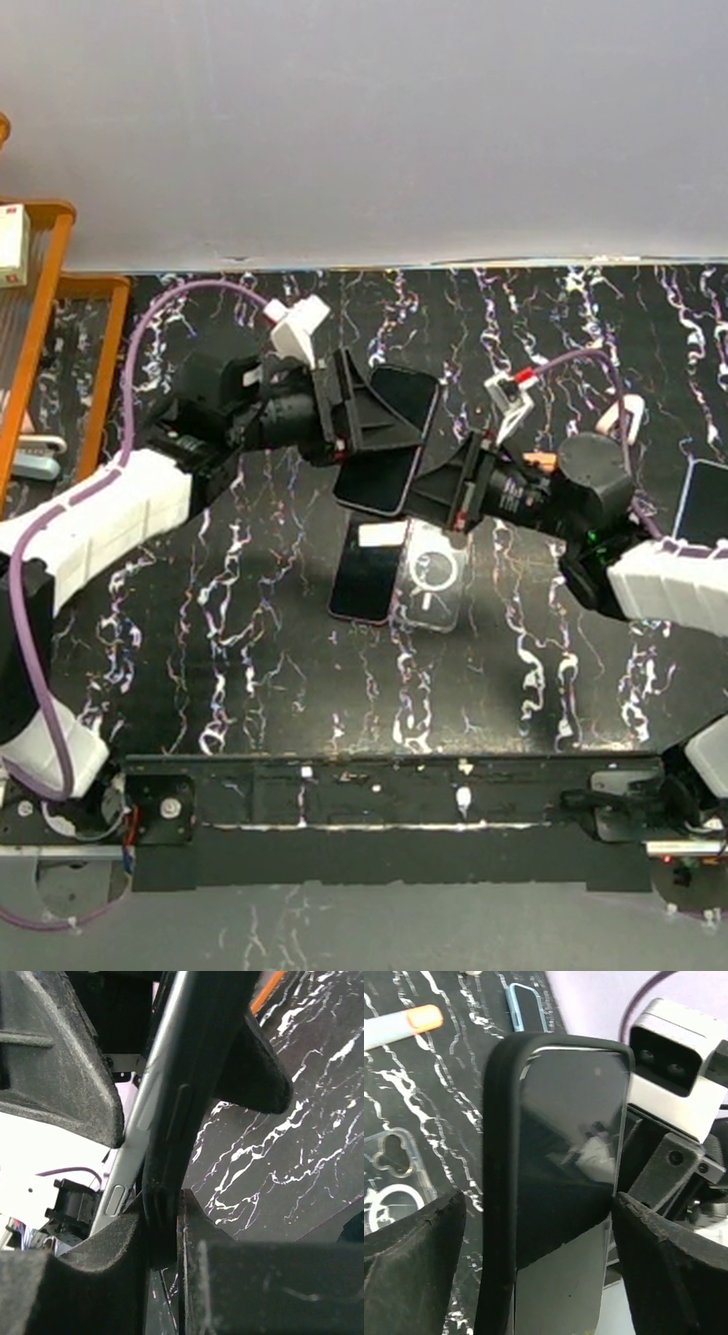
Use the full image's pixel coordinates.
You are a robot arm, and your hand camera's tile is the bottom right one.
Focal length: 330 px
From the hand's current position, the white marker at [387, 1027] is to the left.
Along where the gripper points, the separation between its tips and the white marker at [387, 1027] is 19.9 centimetres.
